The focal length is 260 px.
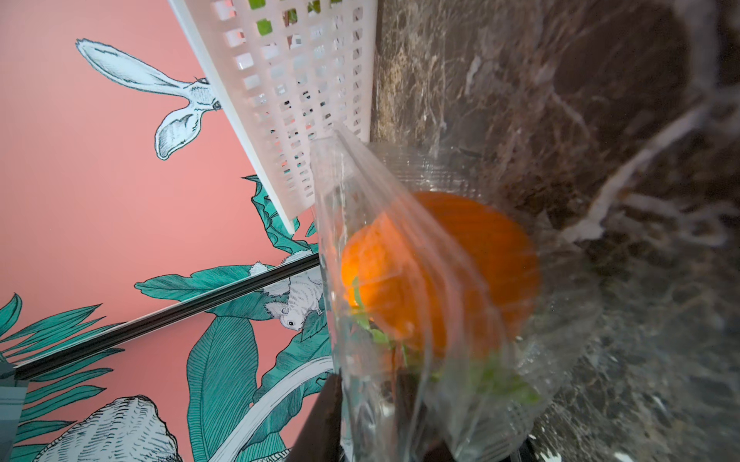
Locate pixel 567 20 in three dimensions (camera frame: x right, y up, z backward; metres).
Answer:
(0.059, 0.059, -0.076)

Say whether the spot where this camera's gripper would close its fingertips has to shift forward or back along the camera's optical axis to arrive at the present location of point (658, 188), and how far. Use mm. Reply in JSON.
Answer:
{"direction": "back", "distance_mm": 27}

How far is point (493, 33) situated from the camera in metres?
0.100

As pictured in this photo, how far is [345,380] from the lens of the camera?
0.285 feet

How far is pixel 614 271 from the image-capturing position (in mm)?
85

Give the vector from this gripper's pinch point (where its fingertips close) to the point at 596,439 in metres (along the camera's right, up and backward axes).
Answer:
(0.100, -0.032, -0.018)

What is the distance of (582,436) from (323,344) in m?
0.690

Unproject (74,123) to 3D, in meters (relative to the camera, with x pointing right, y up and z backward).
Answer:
(-0.405, 0.149, -0.360)

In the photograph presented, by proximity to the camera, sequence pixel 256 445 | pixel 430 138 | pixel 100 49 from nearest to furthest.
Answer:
1. pixel 430 138
2. pixel 100 49
3. pixel 256 445

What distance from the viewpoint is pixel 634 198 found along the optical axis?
0.241 ft

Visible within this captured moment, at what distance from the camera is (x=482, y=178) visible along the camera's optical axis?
131 millimetres

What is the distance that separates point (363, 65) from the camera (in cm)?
17.2

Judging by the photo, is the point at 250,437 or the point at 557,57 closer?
the point at 557,57

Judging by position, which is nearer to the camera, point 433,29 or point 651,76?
point 651,76

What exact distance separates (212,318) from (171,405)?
0.214 meters

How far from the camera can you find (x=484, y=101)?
0.114m

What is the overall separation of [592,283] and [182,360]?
3.033 feet

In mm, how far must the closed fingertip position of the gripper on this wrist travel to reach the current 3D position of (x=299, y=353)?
711

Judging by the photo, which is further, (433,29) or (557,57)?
(433,29)

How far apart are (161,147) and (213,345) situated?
1.781 feet

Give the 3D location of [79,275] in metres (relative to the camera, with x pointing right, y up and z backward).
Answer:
(-0.631, -0.078, -0.568)

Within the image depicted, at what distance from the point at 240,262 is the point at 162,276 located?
18.3cm

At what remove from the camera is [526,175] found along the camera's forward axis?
0.105 metres

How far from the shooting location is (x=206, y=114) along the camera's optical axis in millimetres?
411

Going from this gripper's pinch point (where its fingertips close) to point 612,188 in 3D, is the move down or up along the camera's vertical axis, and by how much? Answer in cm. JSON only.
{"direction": "up", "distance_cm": 6.4}

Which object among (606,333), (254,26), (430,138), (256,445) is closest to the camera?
(606,333)

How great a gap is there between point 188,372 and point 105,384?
22.0cm
